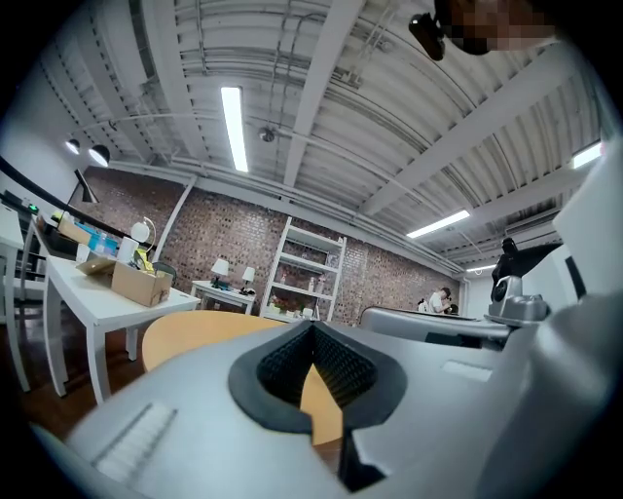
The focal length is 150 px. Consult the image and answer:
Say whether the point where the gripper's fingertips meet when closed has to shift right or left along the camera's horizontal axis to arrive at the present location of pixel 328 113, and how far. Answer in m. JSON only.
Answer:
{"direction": "right", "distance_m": 0.223}

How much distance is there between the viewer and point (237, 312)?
221.0cm

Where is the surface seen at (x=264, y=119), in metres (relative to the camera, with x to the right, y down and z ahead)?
(-0.613, -1.765, 1.569)

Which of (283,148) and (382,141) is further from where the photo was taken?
(283,148)

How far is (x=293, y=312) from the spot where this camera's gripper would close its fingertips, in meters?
2.03

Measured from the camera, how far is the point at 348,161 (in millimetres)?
2031

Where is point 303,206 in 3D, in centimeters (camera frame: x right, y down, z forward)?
(-12.8, -88.8, 297.7)

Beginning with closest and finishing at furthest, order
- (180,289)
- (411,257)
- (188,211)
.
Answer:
(180,289) → (188,211) → (411,257)

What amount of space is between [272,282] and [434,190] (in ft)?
9.69

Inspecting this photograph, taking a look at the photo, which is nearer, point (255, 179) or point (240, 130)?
point (240, 130)

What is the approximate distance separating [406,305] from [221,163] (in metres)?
5.35

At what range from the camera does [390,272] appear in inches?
125.90

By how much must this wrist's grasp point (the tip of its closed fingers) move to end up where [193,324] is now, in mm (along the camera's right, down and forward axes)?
(-538, 290, 413)

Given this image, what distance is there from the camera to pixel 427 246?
3568 millimetres

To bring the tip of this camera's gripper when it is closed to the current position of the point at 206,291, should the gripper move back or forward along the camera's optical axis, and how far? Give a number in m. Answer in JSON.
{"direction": "forward", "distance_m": 1.467}

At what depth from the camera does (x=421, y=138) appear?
1293 mm

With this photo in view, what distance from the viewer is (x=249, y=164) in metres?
2.47

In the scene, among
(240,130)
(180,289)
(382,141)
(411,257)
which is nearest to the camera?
(240,130)

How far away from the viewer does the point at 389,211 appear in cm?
286.7

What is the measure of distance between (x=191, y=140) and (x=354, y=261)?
3824 mm

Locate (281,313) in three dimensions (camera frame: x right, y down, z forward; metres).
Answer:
(-0.398, 0.934, 2.005)

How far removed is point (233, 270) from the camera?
92.83 inches

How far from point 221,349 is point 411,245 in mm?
3952

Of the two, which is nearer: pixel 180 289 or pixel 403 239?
pixel 180 289

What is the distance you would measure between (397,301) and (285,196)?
3424 mm

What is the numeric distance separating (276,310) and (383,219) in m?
2.95

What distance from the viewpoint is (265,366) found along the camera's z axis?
0.07 m
